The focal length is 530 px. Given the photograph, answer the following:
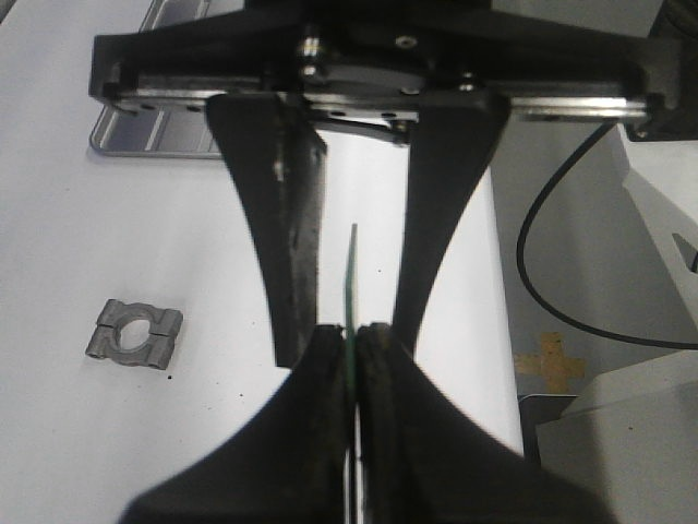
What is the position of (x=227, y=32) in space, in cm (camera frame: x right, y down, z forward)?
(-3.0, -5.0, 13.1)

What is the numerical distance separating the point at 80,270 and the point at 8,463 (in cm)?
13.1

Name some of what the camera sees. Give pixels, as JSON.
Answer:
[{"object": "board", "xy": [351, 273]}]

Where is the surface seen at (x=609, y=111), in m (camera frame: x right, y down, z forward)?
(0.061, -0.030, 0.127)

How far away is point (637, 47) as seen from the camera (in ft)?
0.412

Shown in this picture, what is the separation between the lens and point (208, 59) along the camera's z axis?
0.439 ft

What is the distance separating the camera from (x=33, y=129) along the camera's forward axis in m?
0.472

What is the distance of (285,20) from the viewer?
12.8cm

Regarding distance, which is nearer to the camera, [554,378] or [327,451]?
[327,451]

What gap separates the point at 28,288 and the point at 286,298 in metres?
0.324

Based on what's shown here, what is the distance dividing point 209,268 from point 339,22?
28.6 cm

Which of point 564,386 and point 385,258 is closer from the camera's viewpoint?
point 385,258

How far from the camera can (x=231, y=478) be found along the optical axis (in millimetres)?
61

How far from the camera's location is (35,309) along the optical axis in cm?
37.2

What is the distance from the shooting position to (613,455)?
2.151ft

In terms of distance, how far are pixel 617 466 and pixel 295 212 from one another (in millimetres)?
667

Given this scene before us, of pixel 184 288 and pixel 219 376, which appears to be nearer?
pixel 219 376

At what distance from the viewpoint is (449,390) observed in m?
0.327
